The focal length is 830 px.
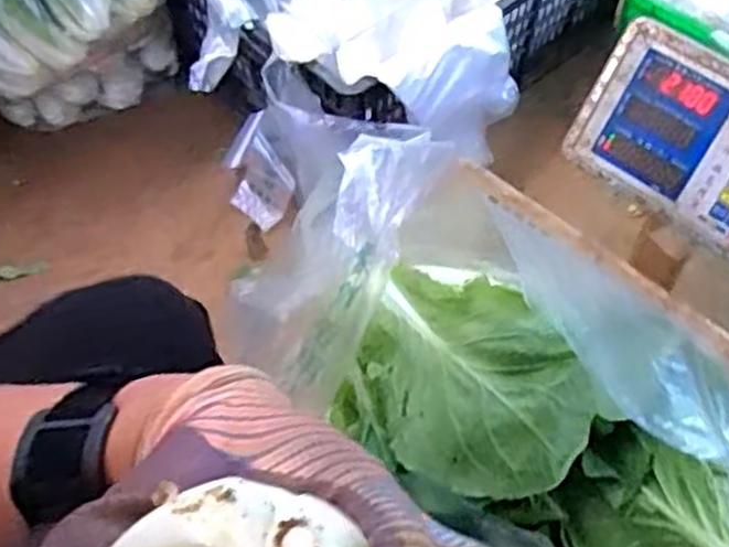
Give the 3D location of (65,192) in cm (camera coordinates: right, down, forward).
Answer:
(-37.1, -10.9, 108.6)

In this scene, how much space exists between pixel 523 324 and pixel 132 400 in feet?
1.170

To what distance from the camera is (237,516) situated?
20.2cm

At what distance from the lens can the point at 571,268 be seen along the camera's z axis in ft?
2.135

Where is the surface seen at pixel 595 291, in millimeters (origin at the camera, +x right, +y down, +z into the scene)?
(183, 12, 653)

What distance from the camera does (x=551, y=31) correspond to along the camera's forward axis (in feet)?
3.824

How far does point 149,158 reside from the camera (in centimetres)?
110.6

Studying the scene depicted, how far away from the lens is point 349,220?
0.481 metres

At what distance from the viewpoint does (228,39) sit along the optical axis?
97.1 cm

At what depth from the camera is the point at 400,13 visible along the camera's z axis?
1031 millimetres

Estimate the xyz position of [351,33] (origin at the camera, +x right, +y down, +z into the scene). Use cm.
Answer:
(-1.5, -29.4, 98.6)

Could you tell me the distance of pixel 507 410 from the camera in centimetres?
61.3

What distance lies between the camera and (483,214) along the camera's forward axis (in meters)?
0.668
